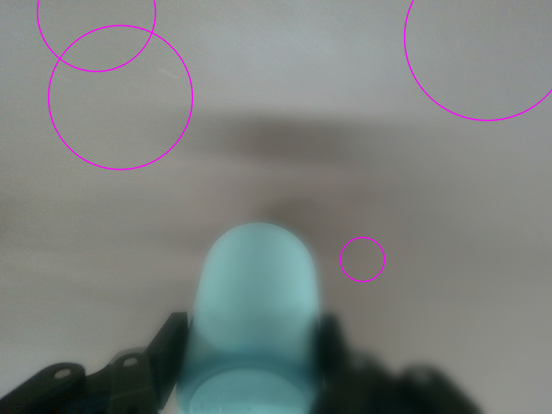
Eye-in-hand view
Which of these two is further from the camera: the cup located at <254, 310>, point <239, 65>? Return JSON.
{"result": "point <239, 65>"}
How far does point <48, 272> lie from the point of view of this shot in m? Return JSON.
{"result_m": 0.318}
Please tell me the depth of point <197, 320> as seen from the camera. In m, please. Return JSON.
{"result_m": 0.138}
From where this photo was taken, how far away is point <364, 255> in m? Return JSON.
{"result_m": 0.296}
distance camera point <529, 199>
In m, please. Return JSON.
{"result_m": 0.273}
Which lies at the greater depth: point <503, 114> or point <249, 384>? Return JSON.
{"result": "point <503, 114>"}
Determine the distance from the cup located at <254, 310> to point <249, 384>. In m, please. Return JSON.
{"result_m": 0.027}
